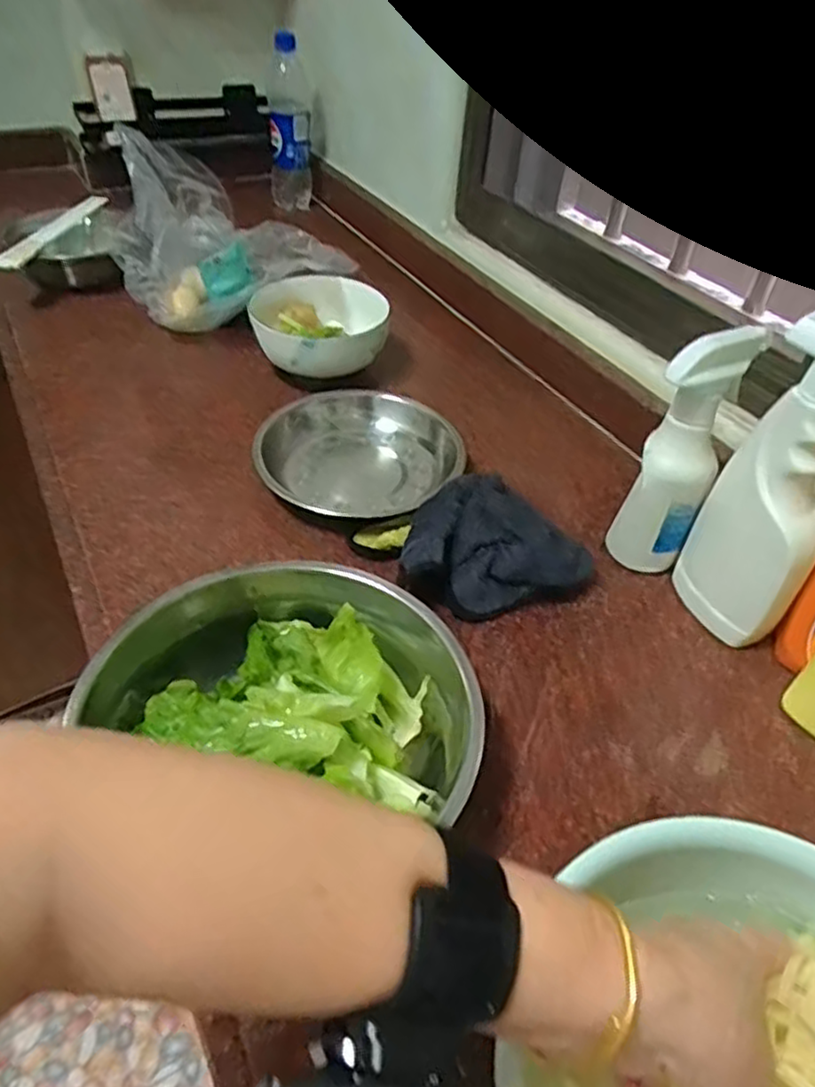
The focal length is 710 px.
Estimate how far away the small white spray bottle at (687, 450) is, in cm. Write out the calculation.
Edges: (732, 328), (634, 572)
Physical size: about 20.3 cm
Size in pixels = sqrt((732 - 634)^2 + (572 - 328)^2) = 263 px
Distance from the camera = focal length * physical size / size in pixels = 710 * 20.3 / 263 = 54.8 cm
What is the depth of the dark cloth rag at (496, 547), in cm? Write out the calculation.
Edges: (435, 495), (565, 600)
Physical size: about 13.3 cm
Size in pixels = sqrt((565 - 435)^2 + (600 - 495)^2) = 167 px
Distance from the camera = focal length * physical size / size in pixels = 710 * 13.3 / 167 = 56.5 cm
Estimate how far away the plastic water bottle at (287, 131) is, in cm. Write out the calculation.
Edges: (286, 29), (293, 211)
Physical size: about 27.8 cm
Size in pixels = sqrt((293 - 286)^2 + (211 - 29)^2) = 182 px
Distance from the camera = focal length * physical size / size in pixels = 710 * 27.8 / 182 = 108.5 cm
